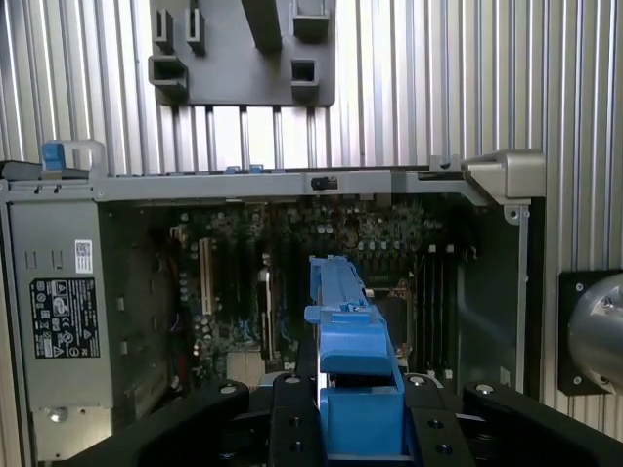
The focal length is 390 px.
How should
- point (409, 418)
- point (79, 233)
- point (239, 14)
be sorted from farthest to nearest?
1. point (239, 14)
2. point (79, 233)
3. point (409, 418)

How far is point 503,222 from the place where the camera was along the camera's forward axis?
1.124 ft

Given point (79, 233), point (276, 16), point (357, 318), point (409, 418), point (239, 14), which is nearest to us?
point (409, 418)

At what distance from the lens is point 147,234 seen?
381 mm

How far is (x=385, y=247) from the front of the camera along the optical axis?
17.40 inches

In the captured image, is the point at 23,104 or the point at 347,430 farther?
the point at 23,104

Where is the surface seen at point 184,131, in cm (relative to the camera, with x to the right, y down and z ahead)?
(-15.0, -12.0, 45.7)

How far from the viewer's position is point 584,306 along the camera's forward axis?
0.468m

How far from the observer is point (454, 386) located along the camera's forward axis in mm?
452

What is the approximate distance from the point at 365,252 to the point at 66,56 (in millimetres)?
418

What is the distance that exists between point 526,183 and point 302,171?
0.785 feet

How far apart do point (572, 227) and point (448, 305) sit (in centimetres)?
19.2

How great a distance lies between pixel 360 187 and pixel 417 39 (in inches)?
10.82

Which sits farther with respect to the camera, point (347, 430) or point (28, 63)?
point (28, 63)

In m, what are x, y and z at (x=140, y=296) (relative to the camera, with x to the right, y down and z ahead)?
(-0.162, 0.060, 0.363)

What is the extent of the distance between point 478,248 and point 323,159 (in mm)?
199

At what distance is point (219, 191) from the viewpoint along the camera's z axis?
28.9 centimetres

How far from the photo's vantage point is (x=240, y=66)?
449 mm

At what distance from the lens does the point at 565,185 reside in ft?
1.552

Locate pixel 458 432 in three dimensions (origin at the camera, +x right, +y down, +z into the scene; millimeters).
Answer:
(34, 46, 87)

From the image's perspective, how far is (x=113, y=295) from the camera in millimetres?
314

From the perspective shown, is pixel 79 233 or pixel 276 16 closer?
pixel 79 233

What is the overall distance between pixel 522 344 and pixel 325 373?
0.880 ft
